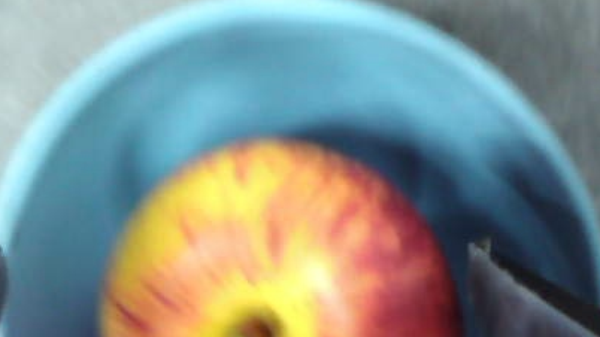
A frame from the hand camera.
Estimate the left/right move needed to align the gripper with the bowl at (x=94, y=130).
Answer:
Approximately 3.3 cm left.
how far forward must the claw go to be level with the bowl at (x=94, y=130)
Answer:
I'd say 2.1 cm.
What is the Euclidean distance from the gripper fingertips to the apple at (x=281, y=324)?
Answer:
Roughly 1.8 cm.
